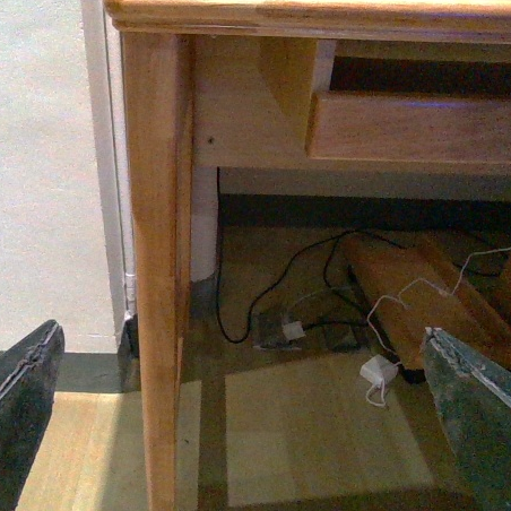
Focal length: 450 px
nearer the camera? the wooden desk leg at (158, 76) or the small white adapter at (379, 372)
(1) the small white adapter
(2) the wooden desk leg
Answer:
2
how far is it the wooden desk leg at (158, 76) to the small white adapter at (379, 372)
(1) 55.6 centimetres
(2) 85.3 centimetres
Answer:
2
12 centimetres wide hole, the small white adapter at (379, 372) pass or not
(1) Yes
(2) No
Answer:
1
